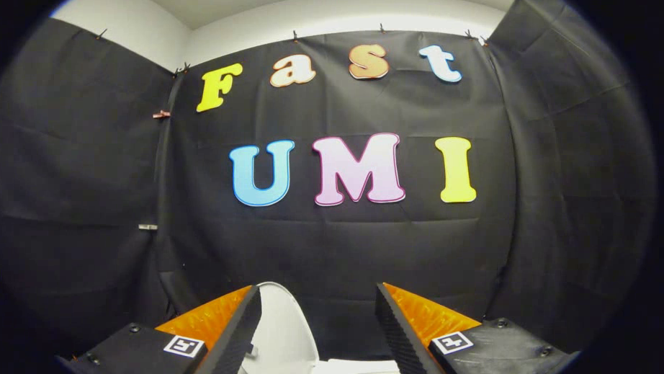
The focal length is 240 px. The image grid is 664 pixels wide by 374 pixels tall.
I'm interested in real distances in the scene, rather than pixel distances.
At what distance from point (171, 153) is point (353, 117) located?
3.390ft

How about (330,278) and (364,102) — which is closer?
(330,278)

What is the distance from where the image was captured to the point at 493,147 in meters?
0.933

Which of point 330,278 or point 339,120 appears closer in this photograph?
point 330,278

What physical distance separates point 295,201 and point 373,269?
0.456 metres

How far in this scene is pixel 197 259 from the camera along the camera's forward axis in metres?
1.029

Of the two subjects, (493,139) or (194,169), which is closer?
(493,139)

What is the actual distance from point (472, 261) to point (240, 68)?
5.724 feet

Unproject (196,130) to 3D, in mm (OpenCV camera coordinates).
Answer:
(-756, -374, 1137)

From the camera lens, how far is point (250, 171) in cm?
103.1

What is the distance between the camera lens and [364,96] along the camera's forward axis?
1075 mm

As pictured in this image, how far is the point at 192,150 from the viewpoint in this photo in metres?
1.106

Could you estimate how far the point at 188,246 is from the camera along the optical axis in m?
1.040

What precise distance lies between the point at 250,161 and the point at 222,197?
0.242 meters

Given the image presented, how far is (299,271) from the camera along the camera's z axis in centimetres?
93.6

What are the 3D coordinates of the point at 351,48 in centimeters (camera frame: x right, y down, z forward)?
(13.0, -94.8, 118.3)

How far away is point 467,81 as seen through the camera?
3.414 feet

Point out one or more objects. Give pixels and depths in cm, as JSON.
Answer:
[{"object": "black cloth wall", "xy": [341, 242], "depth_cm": 92.0}]
